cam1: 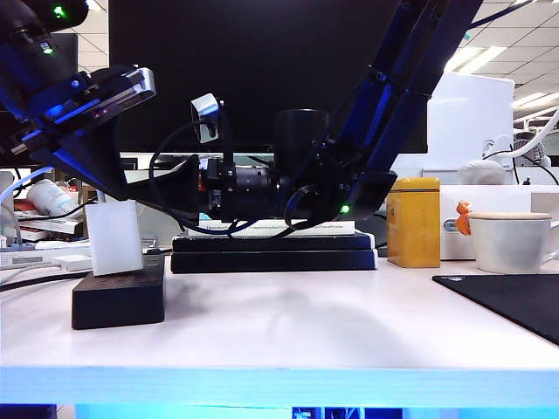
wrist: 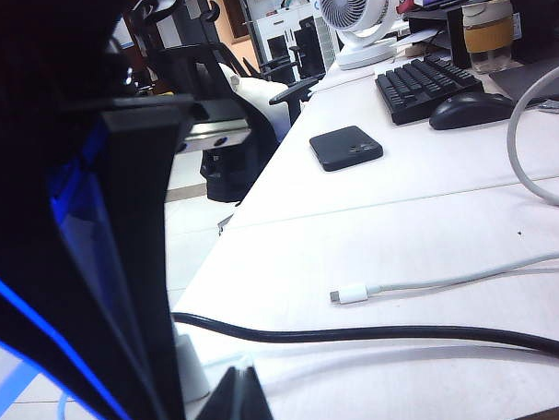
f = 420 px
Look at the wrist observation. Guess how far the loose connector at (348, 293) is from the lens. around 11.7 inches
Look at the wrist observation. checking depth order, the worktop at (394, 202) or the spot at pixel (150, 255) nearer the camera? the spot at pixel (150, 255)
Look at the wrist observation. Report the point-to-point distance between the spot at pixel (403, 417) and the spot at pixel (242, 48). around 236.6 inches
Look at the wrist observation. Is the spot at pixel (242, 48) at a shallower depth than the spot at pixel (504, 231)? nope
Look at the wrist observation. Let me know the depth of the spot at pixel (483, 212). around 14.2 inches
